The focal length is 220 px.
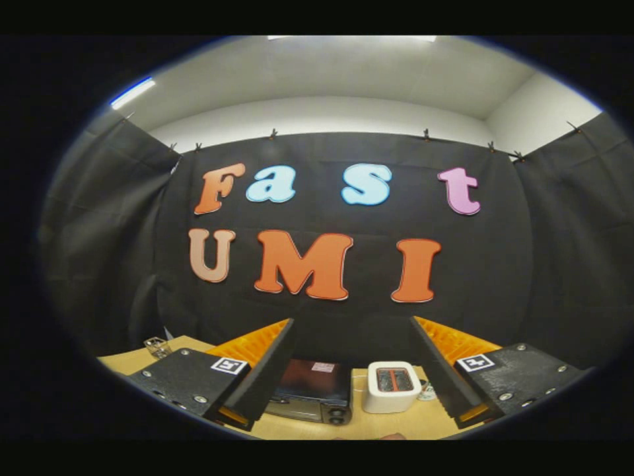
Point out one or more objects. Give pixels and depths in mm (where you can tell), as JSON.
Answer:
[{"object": "wooden table", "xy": [387, 426]}, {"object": "toaster oven", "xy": [311, 391], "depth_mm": 435}, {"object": "small white slot toaster", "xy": [392, 387]}]

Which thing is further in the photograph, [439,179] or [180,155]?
[180,155]

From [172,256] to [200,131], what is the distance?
1.44 meters

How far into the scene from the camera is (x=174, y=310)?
0.92 m

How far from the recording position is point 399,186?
0.78 m

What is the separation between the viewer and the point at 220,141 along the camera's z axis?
60.49 inches

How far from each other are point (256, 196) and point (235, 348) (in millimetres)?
866

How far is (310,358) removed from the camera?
2.376 feet

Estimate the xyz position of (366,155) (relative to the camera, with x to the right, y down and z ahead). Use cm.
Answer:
(20.1, -41.2, 85.1)

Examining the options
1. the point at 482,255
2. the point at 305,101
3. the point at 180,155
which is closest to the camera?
the point at 482,255

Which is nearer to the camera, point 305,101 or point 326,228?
point 326,228

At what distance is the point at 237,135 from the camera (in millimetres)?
1530

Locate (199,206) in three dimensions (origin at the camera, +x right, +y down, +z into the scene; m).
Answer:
(-0.590, -0.180, 0.957)

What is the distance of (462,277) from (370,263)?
1.221 ft

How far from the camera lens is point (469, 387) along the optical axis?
0.05 m

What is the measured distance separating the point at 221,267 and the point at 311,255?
41.1 centimetres

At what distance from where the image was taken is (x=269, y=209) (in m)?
0.87

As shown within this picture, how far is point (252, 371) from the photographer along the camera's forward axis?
80 mm
